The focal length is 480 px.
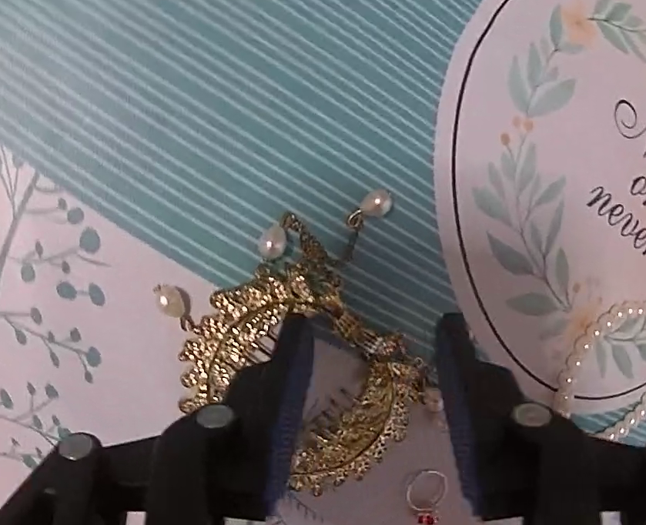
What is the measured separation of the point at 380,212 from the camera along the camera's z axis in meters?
0.138

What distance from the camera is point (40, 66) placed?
0.368 feet

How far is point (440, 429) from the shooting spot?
154mm

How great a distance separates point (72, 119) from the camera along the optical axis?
0.117m

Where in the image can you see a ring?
[428, 493]

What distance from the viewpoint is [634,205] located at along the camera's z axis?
16.8 cm

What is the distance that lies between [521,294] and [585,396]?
0.062 meters

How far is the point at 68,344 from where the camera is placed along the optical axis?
0.123 metres

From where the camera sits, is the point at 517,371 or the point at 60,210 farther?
the point at 517,371

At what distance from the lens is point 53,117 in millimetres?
115

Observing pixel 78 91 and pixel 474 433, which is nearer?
pixel 474 433

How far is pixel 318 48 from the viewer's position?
131mm

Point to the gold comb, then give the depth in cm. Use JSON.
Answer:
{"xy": [235, 339], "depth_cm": 13.4}

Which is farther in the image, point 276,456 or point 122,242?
point 122,242

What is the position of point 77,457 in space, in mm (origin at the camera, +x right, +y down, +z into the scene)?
(-45, 36, 72)

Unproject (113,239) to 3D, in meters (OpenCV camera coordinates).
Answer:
(-0.059, -0.005, 0.124)
